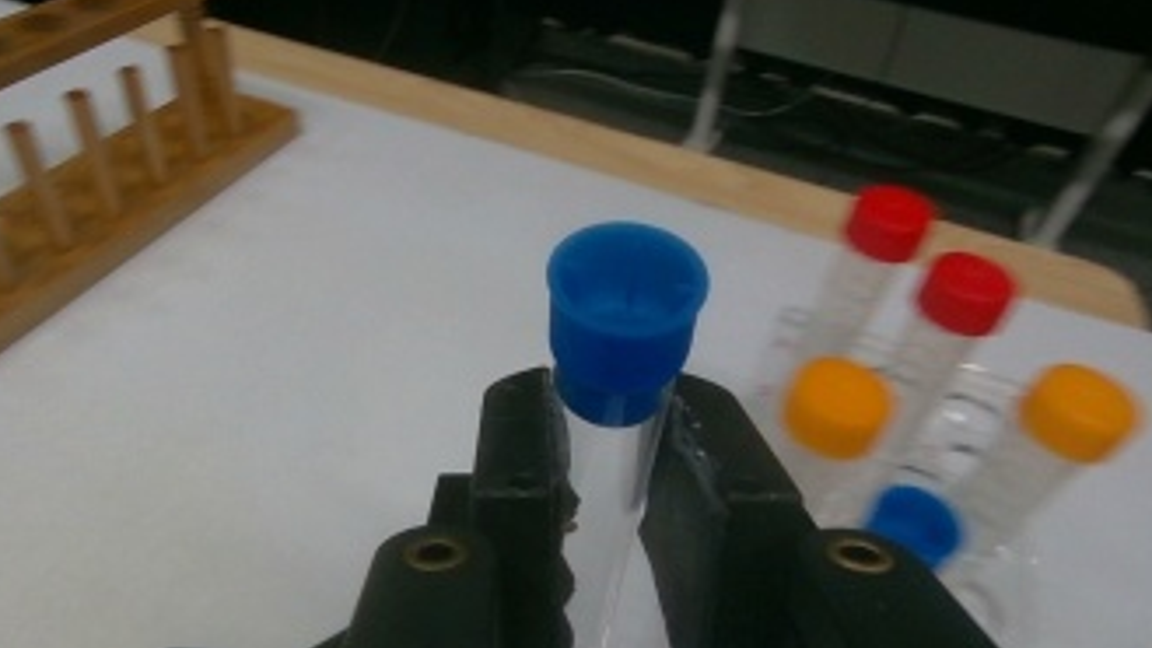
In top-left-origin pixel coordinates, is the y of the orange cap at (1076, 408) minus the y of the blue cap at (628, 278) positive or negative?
positive
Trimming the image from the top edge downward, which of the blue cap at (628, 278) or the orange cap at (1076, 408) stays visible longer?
the orange cap
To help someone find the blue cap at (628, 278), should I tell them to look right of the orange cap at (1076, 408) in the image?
no
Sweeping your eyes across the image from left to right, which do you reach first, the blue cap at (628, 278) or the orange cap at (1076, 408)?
the blue cap
